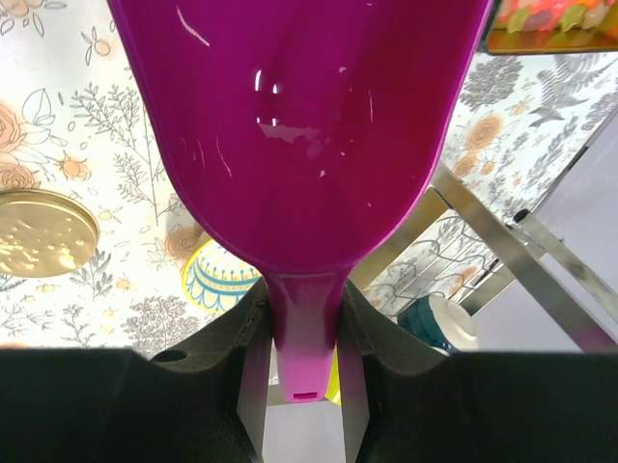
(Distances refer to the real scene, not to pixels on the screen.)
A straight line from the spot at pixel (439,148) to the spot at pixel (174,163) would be 5.5 cm long.
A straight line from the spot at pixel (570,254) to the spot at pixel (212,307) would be 43.6 cm long.
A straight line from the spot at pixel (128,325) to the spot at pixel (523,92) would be 47.2 cm long.
